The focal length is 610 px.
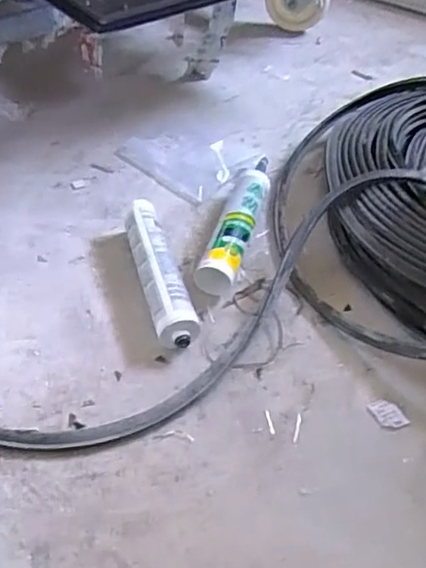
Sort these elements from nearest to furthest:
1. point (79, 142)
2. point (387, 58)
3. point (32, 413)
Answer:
point (32, 413), point (79, 142), point (387, 58)

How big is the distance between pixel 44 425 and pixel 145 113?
663 mm

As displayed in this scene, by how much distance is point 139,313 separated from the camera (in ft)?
2.415

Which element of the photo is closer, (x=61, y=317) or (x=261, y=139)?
(x=61, y=317)

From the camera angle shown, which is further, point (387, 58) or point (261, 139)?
point (387, 58)

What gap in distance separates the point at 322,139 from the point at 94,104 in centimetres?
44.5

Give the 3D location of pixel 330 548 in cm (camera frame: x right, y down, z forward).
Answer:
(10.5, 23.7, 55.7)

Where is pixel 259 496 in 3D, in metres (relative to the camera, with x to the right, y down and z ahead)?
(0.045, 0.202, 0.590)

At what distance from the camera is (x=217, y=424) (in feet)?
2.097

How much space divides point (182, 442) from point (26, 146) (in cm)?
60.9

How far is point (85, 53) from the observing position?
1067 millimetres

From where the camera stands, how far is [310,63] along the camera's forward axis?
1256mm

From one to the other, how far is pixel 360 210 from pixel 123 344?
13.82 inches

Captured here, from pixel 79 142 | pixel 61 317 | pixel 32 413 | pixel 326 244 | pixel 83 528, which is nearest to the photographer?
pixel 83 528

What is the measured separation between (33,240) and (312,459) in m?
0.459

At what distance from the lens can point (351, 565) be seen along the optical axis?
1.794 feet

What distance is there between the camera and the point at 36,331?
70.7 cm

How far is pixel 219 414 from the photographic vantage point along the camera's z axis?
645mm

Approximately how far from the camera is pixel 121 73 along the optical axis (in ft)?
3.974

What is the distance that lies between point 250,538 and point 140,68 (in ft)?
3.091

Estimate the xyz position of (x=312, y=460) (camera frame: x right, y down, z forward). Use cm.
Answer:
(9.9, 17.7, 61.7)

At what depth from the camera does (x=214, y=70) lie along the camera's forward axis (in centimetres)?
116.7

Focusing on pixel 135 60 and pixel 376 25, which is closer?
pixel 135 60
